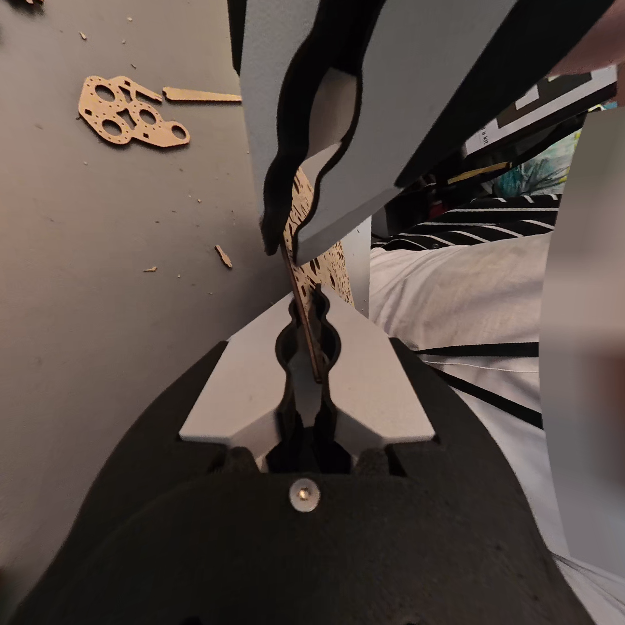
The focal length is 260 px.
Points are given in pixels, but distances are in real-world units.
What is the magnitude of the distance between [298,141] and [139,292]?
0.454ft

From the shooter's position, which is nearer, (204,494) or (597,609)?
(204,494)

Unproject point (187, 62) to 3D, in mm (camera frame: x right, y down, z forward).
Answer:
(-100, -201, 210)

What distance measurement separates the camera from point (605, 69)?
0.488 m

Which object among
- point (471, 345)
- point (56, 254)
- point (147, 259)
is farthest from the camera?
point (471, 345)

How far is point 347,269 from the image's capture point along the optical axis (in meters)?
0.322

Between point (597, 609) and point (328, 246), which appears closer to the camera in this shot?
point (328, 246)

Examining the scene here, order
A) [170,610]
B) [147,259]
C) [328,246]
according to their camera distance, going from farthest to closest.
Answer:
[147,259]
[328,246]
[170,610]

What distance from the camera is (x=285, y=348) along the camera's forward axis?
0.324ft

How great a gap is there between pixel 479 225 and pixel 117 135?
0.738 metres

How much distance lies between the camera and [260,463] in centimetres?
7.8

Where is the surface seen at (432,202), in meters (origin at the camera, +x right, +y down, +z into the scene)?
(0.785, -0.721, 1.716)

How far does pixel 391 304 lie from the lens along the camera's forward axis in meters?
0.400

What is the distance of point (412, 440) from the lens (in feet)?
0.209

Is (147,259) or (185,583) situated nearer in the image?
(185,583)

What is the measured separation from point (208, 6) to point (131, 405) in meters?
0.332

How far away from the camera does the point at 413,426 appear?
6.6 centimetres

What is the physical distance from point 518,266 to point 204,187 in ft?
1.098

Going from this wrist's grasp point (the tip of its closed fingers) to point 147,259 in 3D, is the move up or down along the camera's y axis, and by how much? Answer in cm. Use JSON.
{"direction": "up", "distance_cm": 2.0}

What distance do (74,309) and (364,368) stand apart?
6.37 inches

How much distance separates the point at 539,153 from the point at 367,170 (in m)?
1.786

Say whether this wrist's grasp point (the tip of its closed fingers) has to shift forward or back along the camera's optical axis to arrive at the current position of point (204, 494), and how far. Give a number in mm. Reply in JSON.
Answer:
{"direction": "back", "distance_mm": 102}

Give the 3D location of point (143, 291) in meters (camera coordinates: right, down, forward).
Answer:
(-0.109, -0.013, 0.169)

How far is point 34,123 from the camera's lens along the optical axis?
14.3cm

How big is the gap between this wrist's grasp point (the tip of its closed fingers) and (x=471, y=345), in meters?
0.247

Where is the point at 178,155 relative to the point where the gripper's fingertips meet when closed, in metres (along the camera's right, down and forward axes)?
(-0.100, -0.103, 0.043)

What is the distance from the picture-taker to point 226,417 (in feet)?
0.225
